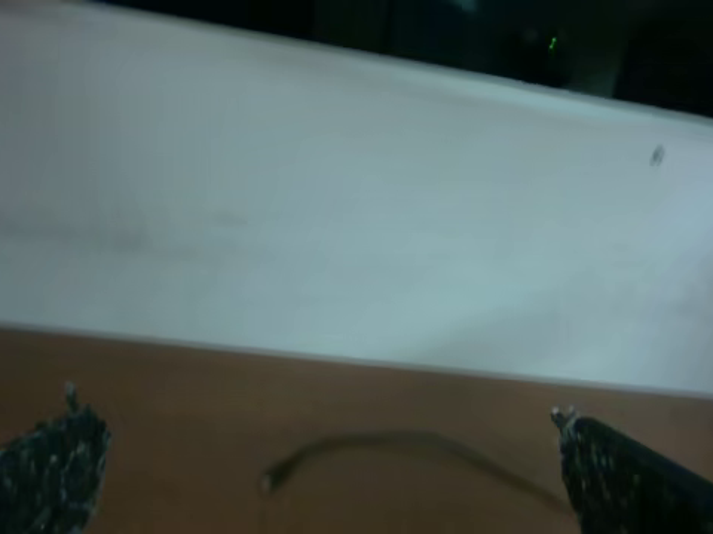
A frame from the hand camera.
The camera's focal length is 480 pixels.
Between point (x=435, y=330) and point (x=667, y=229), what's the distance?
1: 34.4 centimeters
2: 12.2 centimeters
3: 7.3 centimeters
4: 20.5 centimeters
1: 34.4 centimeters
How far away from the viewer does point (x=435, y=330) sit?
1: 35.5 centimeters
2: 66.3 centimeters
2: 66.3 centimeters
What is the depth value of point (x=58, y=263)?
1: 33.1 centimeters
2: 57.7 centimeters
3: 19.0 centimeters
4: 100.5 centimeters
2: 57.7 centimeters
